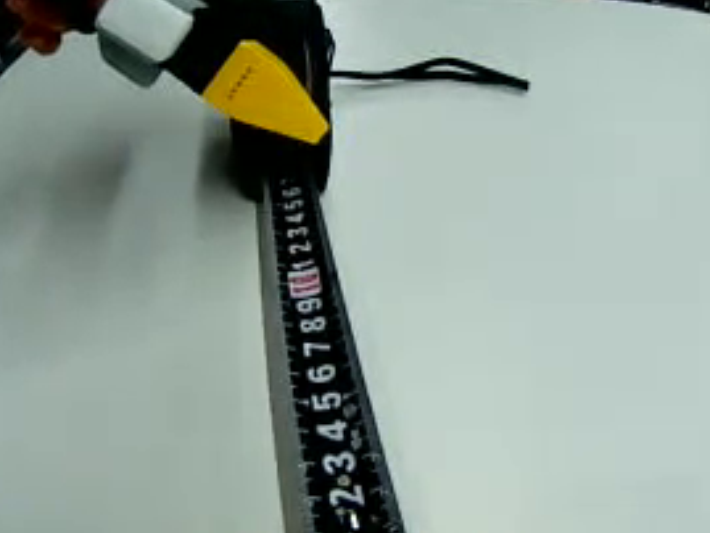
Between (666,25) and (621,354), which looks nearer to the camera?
(621,354)

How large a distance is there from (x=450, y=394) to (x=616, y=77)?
1.081 ft

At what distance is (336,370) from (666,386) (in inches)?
4.33

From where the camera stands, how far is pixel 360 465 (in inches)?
5.11

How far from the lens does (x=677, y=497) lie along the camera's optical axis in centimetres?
13.3

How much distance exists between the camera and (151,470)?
5.71 inches

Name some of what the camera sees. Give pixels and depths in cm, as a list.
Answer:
- blade (315, 370): 15.7 cm

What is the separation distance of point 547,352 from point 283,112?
0.431 feet

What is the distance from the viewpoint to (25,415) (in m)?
0.157

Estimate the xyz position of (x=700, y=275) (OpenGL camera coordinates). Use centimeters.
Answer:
(14.6, -0.3, -20.5)

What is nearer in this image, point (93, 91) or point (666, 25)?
point (93, 91)

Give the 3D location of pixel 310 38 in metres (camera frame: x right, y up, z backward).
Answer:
(-0.019, 0.095, -0.219)

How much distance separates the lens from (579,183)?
0.257 meters

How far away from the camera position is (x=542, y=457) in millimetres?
147

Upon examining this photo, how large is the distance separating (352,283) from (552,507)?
4.19 inches

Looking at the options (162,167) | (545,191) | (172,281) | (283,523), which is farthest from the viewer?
(162,167)

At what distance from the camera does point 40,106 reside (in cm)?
36.0

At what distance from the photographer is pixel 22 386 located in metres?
0.167
